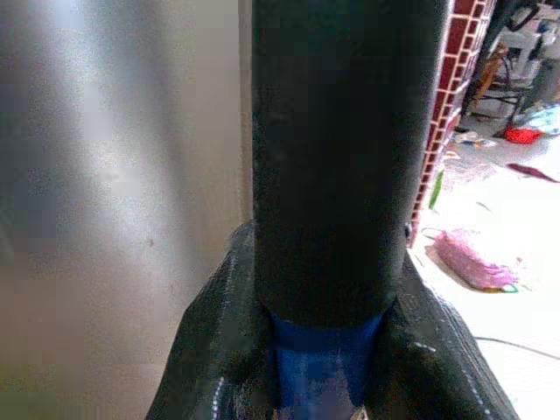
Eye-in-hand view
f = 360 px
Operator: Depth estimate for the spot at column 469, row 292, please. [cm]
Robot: 121.4 centimetres
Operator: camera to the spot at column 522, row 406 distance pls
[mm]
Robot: 881 millimetres
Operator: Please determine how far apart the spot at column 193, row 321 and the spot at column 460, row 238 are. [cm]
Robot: 139.0 centimetres
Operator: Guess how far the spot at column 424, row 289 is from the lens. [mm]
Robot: 66 millimetres
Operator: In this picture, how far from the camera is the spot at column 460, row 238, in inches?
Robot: 50.4 inches
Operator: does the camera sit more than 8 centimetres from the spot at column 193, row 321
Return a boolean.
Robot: false
